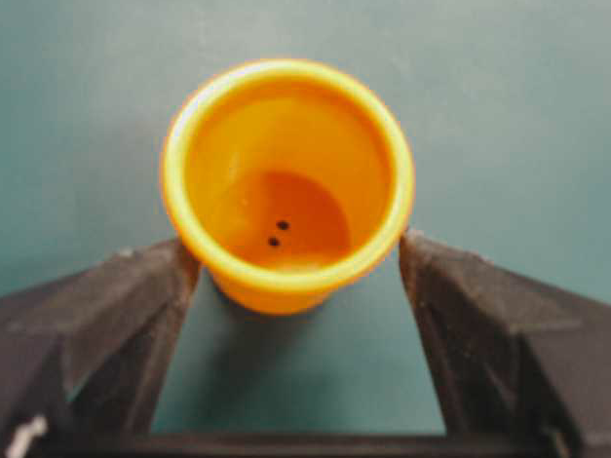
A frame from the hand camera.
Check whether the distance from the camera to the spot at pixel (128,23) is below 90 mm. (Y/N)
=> N
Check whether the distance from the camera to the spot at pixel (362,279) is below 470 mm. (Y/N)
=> Y
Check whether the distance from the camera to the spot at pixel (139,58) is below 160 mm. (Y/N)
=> N
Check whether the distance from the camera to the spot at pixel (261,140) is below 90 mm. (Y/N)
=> N
